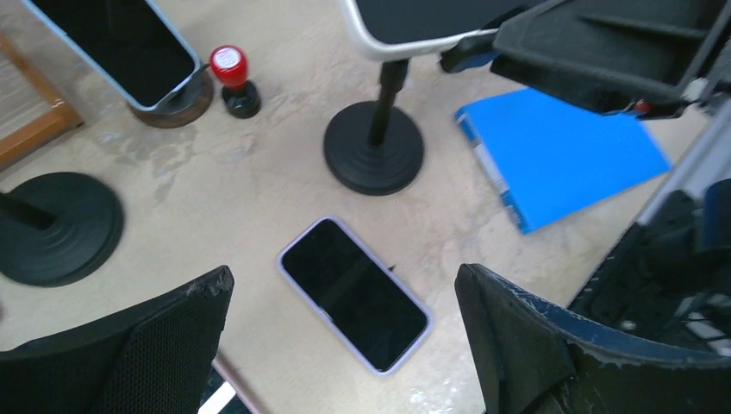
Prompt: For reaching the black clamp stand at pixel (374, 142), does the phone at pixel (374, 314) go up or down in the picture?
Response: Up.

Prompt: Should the gripper move to the right or to the left in order to line up with the black clamp stand at pixel (374, 142)?
Response: Right.

Prompt: In this photo, is the phone on the right or the left side of the gripper?
Response: Right.

